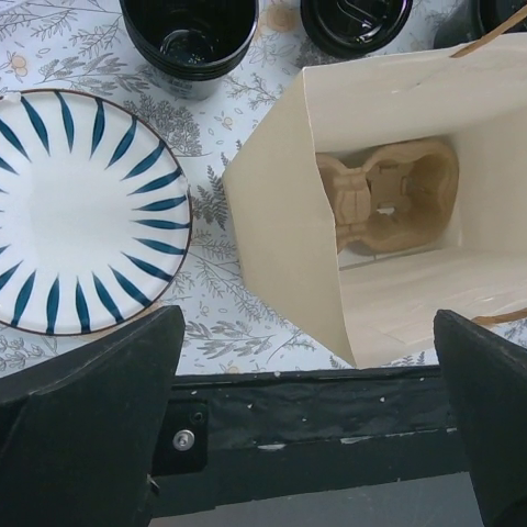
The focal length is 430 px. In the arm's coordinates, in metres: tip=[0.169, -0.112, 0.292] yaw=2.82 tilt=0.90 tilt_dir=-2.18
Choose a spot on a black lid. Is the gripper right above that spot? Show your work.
Black lid: pixel (347, 27)
Going straight down, the gripper lands at: (213, 278)
Gap right in the picture ≈ 0.106 m
Gap up in the picture ≈ 0.219 m
Picture right, in the arm's axes = (cos(yaw), sin(yaw)) = (cos(2.82), sin(2.82)) = (-0.949, 0.316)
Picture up, in the arm's axes = (-sin(yaw), cos(yaw)) = (-0.316, -0.949)
Move = gap right × picture right + gap up × picture up = 0.106 × (-0.949, 0.316) + 0.219 × (-0.316, -0.949) = (-0.170, -0.174) m
Goal = tip + move = (0.169, -0.112) + (-0.170, -0.174) = (-0.001, -0.286) m
Distance to move = √((-0.170)² + (-0.174)²) = 0.243 m
Lined up (within 0.02 m)? 0.243 ≥ 0.02, so no
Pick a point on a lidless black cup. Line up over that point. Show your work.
Lidless black cup: pixel (193, 41)
Going straight down, the gripper lands at: (213, 278)
Gap right in the picture ≈ -0.019 m
Gap up in the picture ≈ 0.206 m
Picture right, in the arm's axes = (cos(yaw), sin(yaw)) = (cos(2.82), sin(2.82)) = (-0.949, 0.316)
Picture up, in the arm's axes = (-sin(yaw), cos(yaw)) = (-0.316, -0.949)
Move = gap right × picture right + gap up × picture up = -0.019 × (-0.949, 0.316) + 0.206 × (-0.316, -0.949) = (-0.047, -0.201) m
Goal = tip + move = (0.169, -0.112) + (-0.047, -0.201) = (0.122, -0.313) m
Distance to move = √((-0.047)² + (-0.201)²) = 0.206 m
Lined up to begin with (within 0.02 m)? 0.206 ≥ 0.02, so no
